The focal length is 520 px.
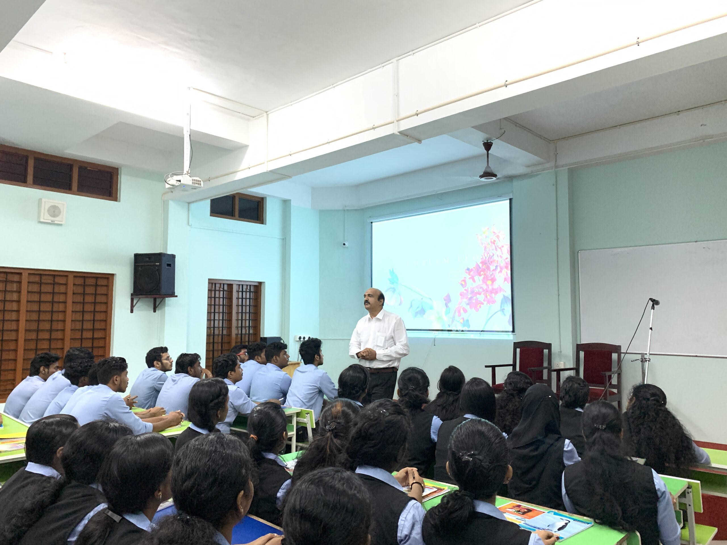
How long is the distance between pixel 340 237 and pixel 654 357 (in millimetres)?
5045

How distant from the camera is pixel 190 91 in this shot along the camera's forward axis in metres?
5.23

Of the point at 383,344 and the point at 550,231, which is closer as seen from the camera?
the point at 383,344

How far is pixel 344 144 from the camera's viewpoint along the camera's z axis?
4891 millimetres

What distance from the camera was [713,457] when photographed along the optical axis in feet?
9.52

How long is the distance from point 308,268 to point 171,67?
454 centimetres

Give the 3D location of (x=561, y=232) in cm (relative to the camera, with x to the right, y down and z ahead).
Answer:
(246, -50, 650)

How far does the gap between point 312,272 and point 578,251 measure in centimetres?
427

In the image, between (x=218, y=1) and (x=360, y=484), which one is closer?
(x=360, y=484)

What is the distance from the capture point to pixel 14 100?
4.69m

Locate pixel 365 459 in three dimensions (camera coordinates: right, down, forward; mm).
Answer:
(6, 645, 1791)

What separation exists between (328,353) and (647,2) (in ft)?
22.1

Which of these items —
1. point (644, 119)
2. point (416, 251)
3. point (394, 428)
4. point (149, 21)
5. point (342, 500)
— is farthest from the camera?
point (416, 251)

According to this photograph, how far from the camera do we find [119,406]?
310 centimetres

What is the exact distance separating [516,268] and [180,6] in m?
4.91

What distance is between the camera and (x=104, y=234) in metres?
6.55

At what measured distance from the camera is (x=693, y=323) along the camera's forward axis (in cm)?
562

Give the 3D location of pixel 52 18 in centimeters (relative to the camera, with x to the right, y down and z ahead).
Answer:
(-237, -194, 397)

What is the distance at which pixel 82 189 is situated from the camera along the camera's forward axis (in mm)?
6469

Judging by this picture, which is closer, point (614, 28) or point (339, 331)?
point (614, 28)

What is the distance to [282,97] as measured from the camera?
5352 millimetres

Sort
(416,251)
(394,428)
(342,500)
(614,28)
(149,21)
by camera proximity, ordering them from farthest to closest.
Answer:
(416,251)
(149,21)
(614,28)
(394,428)
(342,500)

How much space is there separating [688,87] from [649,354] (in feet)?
9.10
